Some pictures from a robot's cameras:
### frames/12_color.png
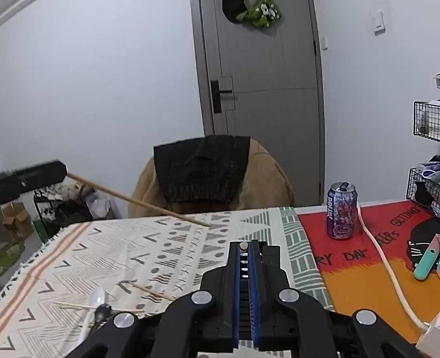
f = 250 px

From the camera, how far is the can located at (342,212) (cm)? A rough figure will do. about 46 cm
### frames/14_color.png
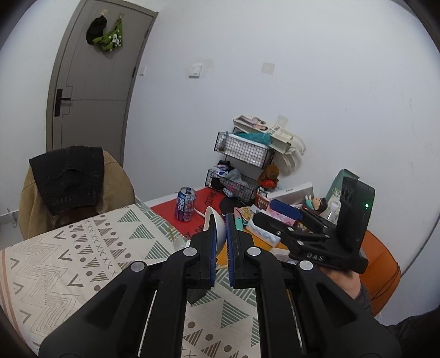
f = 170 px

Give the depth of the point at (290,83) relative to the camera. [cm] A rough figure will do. about 69 cm
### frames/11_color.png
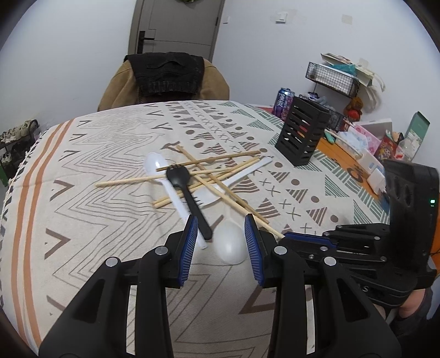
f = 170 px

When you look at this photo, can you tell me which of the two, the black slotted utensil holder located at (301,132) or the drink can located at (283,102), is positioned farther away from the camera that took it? the drink can
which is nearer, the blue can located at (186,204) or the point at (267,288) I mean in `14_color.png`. the point at (267,288)
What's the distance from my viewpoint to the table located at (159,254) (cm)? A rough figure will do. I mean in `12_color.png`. about 51 cm
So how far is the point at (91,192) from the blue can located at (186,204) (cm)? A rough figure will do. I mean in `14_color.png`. about 35 cm
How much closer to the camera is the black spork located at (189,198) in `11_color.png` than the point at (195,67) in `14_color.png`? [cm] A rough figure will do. 76 cm
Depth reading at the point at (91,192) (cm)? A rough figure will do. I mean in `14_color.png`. about 46 cm
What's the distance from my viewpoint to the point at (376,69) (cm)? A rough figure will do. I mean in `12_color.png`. about 89 cm
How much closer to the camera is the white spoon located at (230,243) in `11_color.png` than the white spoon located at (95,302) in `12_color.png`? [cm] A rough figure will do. 21 cm
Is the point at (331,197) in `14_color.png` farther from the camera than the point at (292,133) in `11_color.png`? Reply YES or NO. YES
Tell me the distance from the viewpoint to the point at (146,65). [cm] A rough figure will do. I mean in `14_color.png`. about 123 cm
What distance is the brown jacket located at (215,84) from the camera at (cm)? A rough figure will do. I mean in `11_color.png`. about 61 cm
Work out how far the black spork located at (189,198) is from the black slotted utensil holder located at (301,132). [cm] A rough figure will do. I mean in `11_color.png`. about 24 cm
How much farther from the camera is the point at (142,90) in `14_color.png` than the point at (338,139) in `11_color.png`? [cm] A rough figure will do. 79 cm
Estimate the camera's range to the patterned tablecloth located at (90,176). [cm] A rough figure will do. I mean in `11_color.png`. about 19 cm
